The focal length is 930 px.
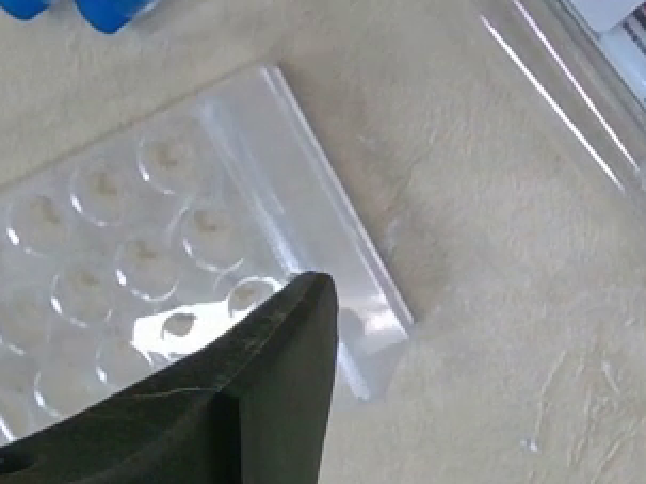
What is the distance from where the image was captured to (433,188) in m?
0.223

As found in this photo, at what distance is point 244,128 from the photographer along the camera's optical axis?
23.1 cm

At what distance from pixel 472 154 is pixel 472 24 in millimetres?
31

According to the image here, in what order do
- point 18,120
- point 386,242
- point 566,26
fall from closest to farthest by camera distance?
1. point 566,26
2. point 386,242
3. point 18,120

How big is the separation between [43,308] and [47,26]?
7.7 cm

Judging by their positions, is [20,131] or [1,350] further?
[1,350]

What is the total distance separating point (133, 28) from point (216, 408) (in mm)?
158

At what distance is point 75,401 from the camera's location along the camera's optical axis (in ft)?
0.917

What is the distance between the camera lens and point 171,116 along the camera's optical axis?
23.8 cm

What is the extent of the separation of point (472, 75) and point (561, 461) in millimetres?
104

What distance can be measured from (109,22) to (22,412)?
0.400 ft

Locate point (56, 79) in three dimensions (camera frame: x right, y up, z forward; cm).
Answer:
(-6.4, 4.1, 24.5)

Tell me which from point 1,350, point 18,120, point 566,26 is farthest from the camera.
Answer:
point 1,350

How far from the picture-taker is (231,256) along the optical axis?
0.810 feet

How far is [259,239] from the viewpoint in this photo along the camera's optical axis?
0.796 ft

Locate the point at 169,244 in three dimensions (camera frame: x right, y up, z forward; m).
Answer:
(-0.038, 0.000, 0.251)

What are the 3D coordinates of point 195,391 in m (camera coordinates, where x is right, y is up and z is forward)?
(-0.012, -0.015, 0.100)

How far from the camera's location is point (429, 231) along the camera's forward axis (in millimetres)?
227

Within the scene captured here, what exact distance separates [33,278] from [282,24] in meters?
0.102

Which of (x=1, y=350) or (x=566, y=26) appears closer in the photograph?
(x=566, y=26)

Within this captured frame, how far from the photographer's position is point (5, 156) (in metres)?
0.257

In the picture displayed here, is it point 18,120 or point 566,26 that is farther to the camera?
point 18,120

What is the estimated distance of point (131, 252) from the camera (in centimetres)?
25.6
